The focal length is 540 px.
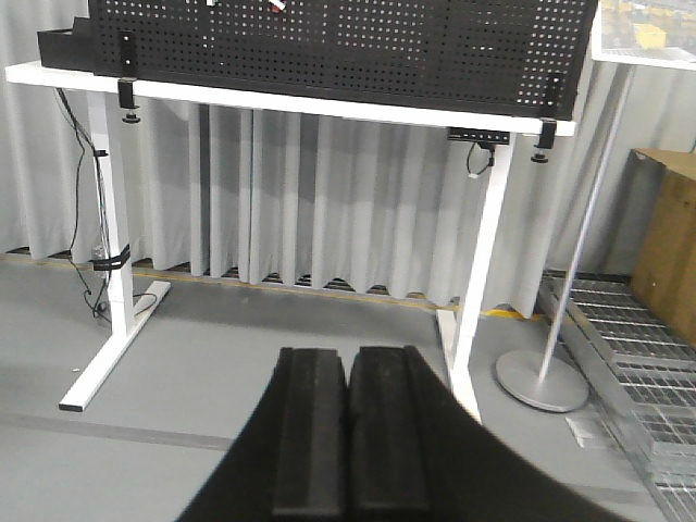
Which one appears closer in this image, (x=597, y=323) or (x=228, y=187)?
(x=597, y=323)

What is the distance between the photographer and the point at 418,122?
1116 mm

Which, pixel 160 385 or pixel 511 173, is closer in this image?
pixel 160 385

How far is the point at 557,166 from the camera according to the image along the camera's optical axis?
185.7 centimetres

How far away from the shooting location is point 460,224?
1.951 meters

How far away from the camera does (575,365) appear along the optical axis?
1.728 metres

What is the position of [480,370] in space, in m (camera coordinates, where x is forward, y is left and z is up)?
(1.725, -0.422, -0.407)

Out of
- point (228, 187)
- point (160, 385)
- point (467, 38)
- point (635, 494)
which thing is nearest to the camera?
point (467, 38)

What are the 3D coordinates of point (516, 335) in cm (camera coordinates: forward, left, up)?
(193.3, -60.1, -33.1)

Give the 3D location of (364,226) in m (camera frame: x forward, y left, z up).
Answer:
(1.954, -0.063, 0.059)

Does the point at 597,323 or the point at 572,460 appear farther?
the point at 597,323

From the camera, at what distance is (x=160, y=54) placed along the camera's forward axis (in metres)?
1.110

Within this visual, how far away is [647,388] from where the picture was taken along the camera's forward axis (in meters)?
1.495

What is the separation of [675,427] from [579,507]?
5.239 feet

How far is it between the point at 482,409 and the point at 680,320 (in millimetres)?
671

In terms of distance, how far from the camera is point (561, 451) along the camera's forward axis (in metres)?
1.417

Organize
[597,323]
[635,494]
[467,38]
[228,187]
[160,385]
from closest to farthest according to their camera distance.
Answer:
[467,38], [635,494], [160,385], [597,323], [228,187]

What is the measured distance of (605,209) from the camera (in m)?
2.067

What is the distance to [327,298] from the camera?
2.044m

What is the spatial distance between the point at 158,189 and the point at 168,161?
10.9cm

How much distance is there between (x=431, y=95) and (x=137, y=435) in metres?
1.055

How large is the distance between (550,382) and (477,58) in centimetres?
102.6

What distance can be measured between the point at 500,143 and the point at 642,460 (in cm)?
88.4
